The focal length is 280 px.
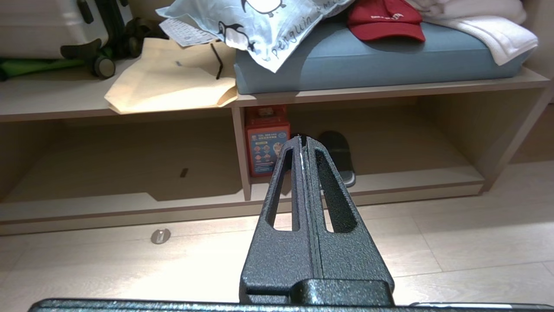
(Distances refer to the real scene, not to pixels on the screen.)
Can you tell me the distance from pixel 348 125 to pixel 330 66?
0.56 metres

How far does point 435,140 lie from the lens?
1.09 metres

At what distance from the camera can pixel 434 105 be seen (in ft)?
3.78

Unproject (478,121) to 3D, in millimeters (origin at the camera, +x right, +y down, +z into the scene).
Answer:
(675, -124, 937)

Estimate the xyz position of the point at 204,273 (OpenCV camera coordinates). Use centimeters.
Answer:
(-20.3, 32.0, 78.4)

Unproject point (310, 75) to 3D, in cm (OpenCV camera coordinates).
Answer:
(7.7, -19.4, 65.4)

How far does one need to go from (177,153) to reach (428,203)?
909 mm

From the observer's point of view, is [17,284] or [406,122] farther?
[406,122]

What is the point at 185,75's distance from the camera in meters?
0.74

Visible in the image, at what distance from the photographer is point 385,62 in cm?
65.6

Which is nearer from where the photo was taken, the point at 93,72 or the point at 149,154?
the point at 93,72

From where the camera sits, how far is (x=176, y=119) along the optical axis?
1.22 meters

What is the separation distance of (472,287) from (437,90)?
1.732ft

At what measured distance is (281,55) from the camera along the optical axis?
1.835 feet

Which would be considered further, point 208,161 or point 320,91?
point 208,161

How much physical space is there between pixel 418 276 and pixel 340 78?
57.5 cm

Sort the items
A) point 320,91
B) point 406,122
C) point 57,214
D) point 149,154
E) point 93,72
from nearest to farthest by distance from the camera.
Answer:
point 320,91, point 93,72, point 57,214, point 149,154, point 406,122

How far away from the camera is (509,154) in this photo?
33.48 inches

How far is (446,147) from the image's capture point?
41.54 inches

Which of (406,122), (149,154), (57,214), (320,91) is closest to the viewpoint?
(320,91)

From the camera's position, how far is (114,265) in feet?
2.65

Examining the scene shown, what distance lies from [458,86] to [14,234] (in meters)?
1.36

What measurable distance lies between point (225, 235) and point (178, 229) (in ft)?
0.51
